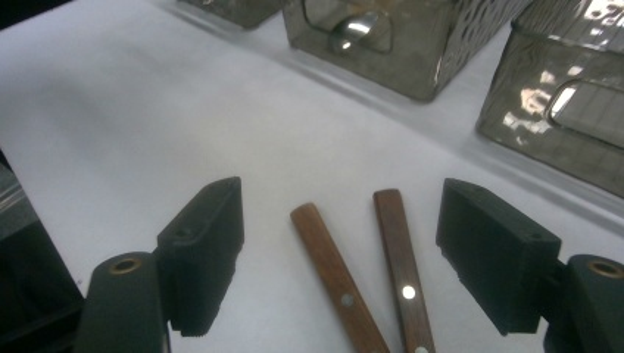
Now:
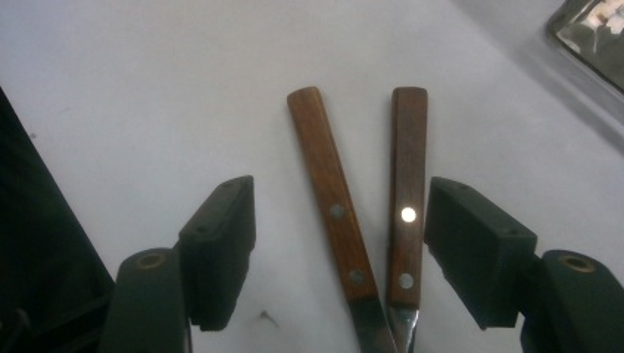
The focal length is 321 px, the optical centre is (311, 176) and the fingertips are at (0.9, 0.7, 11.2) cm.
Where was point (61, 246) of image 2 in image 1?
out of view
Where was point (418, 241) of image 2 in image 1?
[423, 315]
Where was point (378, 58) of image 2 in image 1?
[356, 173]
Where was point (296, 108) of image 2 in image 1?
[299, 221]
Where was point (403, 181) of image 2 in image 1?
[398, 264]
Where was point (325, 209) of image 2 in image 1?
[337, 300]
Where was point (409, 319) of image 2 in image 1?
out of view
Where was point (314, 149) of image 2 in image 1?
[318, 250]
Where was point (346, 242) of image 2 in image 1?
[360, 326]
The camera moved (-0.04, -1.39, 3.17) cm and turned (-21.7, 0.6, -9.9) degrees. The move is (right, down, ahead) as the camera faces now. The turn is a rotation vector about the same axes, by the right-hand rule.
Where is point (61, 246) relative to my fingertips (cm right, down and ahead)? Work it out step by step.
Match in image 1: out of view, so can't triangulate
Estimated depth ≈ 14.8 cm
Right of the camera ≈ -11.7 cm
Down from the camera ≈ 3.3 cm
Offset = (right, down, depth) − fingertips = (-11.7, 3.3, 14.8) − (0.9, 0.7, 11.2) = (-12.6, 2.6, 3.6) cm
Between the fingers? no
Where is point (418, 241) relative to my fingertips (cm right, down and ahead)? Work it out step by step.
Match in image 1: (423, 315)
Lens distortion: small
Corrected for the turn = (423, 315) rotated by (21.7, -0.6, 9.9) degrees = (396, 201)
Disparity in y = 201 − 241 = -40 px
Pixels from centre = 201 − 176 = 25 px
Depth = (focal length × move down − pixels from centre × move ahead) ÷ disparity = (321 × (-1.39) − 25 × 3.17) ÷ (-40) = (-446.19 − 79.25) ÷ (-40) = -525.44 ÷ (-40) = 13.1 cm
Right of the camera = (x − centre x) × depth ÷ focal length = (418 − 311) × 13.1 ÷ 321 = 4.4 cm
Down from the camera = (y − centre y) × depth ÷ focal length = (241 − 176) × 13.1 ÷ 321 = 2.7 cm
Offset = (right, down, depth) − fingertips = (4.4, 2.7, 13.1) − (0.9, 0.7, 11.2) = (3.5, 2.0, 1.9) cm
Between the fingers? no
